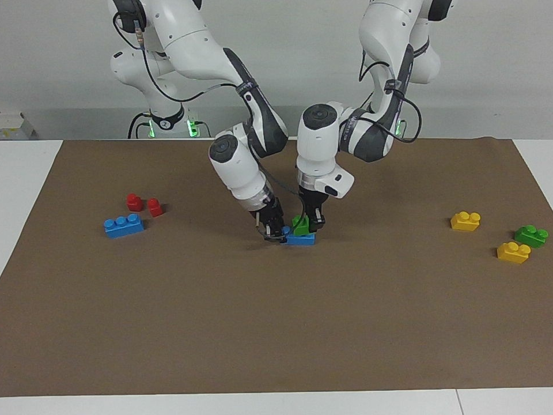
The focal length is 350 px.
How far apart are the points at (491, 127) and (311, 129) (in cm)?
187.6
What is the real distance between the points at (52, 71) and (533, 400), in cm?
215.3
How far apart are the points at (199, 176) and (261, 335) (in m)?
0.54
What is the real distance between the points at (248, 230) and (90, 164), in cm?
58.7
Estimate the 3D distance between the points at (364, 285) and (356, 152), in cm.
37.3
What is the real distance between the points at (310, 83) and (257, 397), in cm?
148.5
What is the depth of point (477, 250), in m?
1.00
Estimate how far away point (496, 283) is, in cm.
94.2
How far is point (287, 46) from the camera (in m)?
1.63
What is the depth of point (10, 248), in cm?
97.6
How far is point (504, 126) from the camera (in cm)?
211.2
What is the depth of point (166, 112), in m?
1.25
